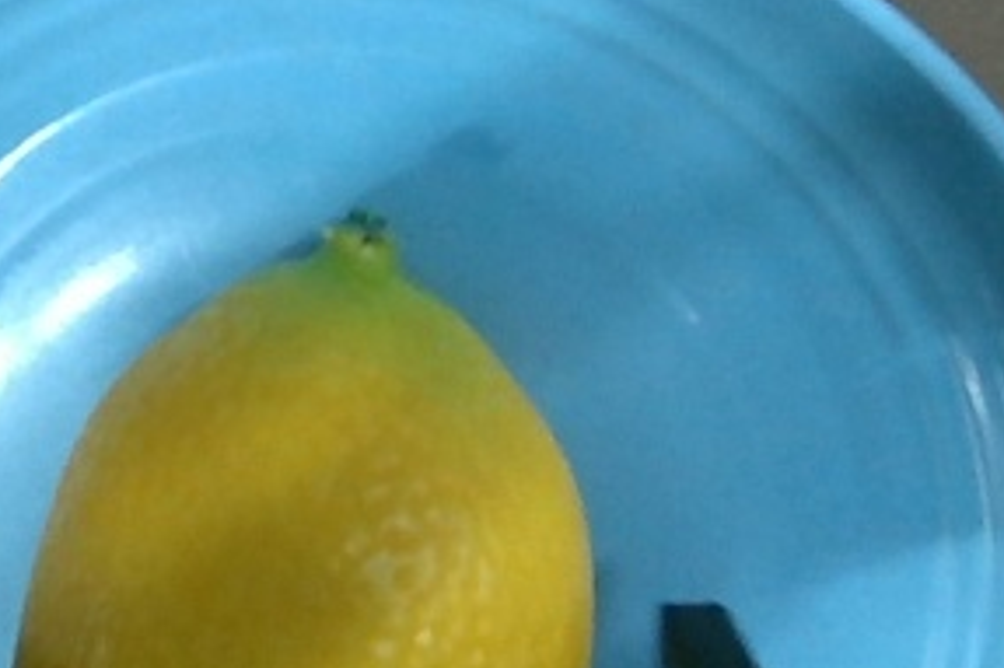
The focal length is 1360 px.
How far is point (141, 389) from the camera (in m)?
0.14
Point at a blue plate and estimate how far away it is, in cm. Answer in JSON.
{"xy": [785, 204], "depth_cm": 15.2}
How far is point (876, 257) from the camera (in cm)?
15.1
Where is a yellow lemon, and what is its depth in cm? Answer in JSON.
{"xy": [299, 624], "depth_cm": 12.5}
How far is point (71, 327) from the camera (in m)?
0.17
